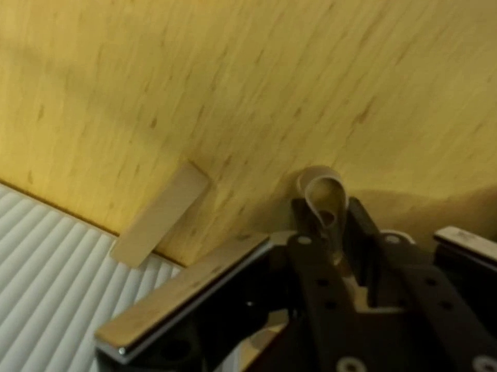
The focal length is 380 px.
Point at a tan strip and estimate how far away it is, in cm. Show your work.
Pixel: (160, 215)
Endpoints: (120, 261), (200, 170)
Size in the image = sqrt((200 - 120)^2 + (261 - 170)^2) = 121 px
Real size ≈ 5.5 cm
Depth = focal length * real size / size in the image = 380 * 5.5 / 121 = 17.3 cm
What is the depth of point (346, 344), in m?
0.07
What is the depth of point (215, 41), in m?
0.14
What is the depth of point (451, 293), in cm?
9.1
